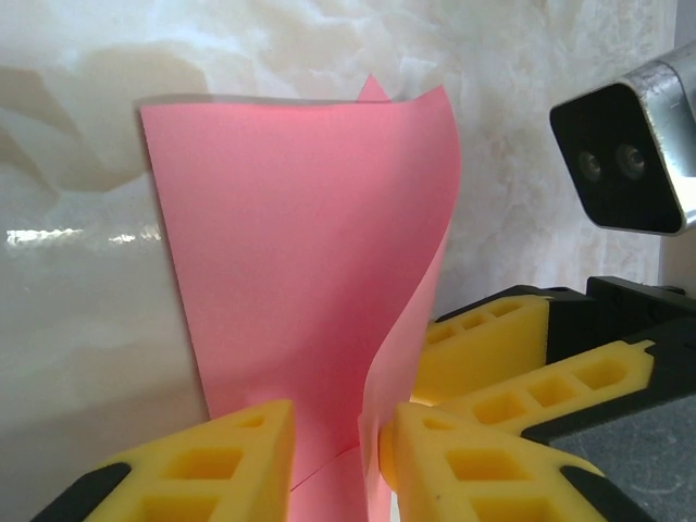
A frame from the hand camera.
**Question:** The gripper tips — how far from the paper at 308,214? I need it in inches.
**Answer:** 2.1

